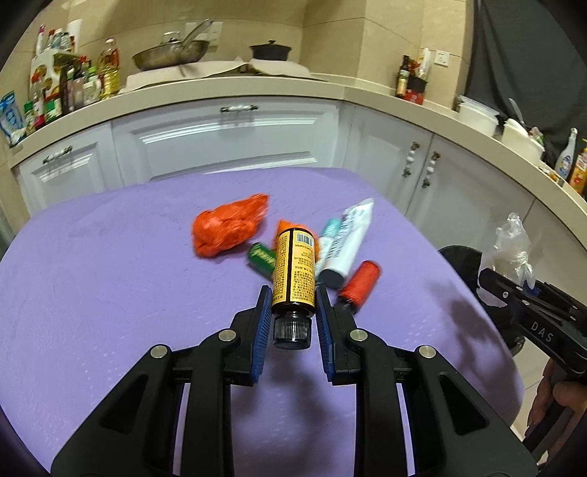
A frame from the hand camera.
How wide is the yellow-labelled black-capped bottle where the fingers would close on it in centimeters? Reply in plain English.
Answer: For the yellow-labelled black-capped bottle, the width is 2.1 cm.
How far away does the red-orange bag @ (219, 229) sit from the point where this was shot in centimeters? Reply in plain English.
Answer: The depth of the red-orange bag @ (219, 229) is 21.3 cm.
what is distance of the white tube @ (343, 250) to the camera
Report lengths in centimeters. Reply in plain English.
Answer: The camera sees the white tube @ (343, 250) at a depth of 21.2 cm.
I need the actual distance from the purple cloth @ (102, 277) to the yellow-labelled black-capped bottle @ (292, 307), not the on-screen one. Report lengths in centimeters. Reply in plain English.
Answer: The straight-line distance between the purple cloth @ (102, 277) and the yellow-labelled black-capped bottle @ (292, 307) is 22.6 cm.
